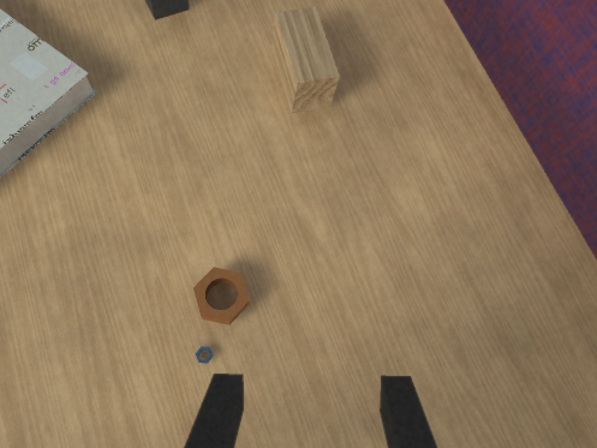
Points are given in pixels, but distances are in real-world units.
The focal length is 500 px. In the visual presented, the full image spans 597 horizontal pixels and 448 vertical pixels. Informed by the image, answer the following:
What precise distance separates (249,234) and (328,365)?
0.344ft

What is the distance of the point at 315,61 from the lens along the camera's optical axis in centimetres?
36.3

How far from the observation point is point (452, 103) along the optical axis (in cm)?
41.6

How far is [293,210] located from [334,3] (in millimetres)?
201

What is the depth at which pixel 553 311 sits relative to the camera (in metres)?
0.37

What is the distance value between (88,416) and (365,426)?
0.17 metres

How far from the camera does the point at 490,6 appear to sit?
26.18 inches

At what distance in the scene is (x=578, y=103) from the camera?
58.4cm

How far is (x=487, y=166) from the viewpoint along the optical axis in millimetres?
401

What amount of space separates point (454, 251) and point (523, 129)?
15.80 inches

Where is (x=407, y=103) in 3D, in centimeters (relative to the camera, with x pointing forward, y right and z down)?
(41.1, 9.2, -10.0)

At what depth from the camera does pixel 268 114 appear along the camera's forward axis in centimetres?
39.3

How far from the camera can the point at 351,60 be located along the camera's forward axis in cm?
41.9

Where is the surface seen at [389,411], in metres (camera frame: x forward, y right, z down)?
(0.139, 0.025, 0.051)

